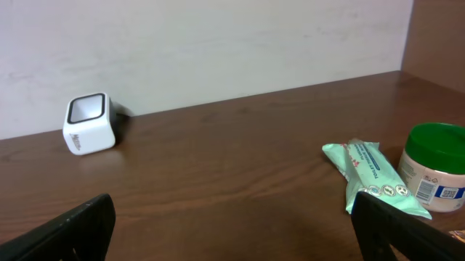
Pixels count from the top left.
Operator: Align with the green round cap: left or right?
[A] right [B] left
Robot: A
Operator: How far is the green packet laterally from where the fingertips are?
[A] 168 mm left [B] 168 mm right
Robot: B
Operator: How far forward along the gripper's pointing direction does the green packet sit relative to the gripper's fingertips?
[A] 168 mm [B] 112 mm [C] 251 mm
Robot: A
